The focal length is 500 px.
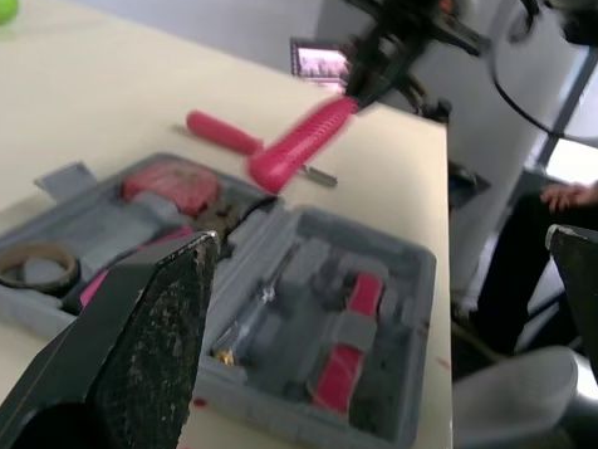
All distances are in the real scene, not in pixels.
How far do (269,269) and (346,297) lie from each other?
0.050 metres

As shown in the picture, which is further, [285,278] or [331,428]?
[285,278]

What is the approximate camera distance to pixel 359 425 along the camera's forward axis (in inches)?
9.08

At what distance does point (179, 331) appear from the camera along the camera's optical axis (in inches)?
3.24

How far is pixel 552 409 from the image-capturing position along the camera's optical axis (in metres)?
0.381

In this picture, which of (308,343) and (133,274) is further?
(308,343)

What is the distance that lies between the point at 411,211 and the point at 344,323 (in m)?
0.237

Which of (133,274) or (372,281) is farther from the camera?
(372,281)

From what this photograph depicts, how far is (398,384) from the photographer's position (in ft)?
0.845

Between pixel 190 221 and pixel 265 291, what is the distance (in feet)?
0.262

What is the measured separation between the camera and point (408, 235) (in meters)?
0.442

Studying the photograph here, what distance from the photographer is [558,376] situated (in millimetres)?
391

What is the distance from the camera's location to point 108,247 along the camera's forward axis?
30.0 cm

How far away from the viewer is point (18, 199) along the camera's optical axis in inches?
15.00

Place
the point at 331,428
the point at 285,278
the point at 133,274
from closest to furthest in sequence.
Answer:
the point at 133,274
the point at 331,428
the point at 285,278

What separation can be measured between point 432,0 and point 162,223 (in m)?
0.232

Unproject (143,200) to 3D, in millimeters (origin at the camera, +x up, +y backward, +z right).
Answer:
(17, -344, -104)

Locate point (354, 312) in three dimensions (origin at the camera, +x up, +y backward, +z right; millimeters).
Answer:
(-50, -287, 33)

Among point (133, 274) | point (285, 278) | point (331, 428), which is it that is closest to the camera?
point (133, 274)

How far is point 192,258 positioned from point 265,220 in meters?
0.261

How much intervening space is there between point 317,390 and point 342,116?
0.717 ft

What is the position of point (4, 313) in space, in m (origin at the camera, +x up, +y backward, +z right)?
(-0.043, -0.254, -0.142)

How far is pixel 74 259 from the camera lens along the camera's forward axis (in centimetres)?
27.8
